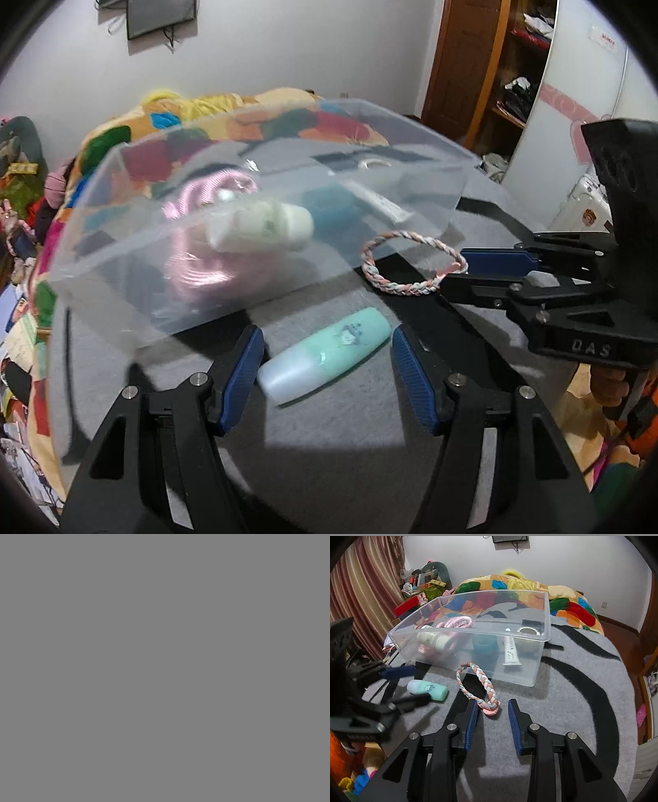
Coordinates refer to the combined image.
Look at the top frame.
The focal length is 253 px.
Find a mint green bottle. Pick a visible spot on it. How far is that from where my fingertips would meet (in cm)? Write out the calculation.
Where the fingertips would meet: at (329, 332), depth: about 13.1 cm
Mint green bottle: at (325, 355), depth: about 11.3 cm
Forward = object depth - fingertip depth = 11.3 - 13.1 = -1.8 cm
Right of the fingertips: about -0.1 cm
Down from the fingertips: about 0.7 cm
Distance = sqrt(forward^2 + right^2 + down^2) = sqrt((-1.8)^2 + (-0.1)^2 + 0.7^2) = 1.9 cm
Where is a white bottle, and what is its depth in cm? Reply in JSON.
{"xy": [263, 227], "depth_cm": 10.5}
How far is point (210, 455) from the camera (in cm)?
4.3
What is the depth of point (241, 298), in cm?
13.3
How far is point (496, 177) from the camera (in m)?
1.165
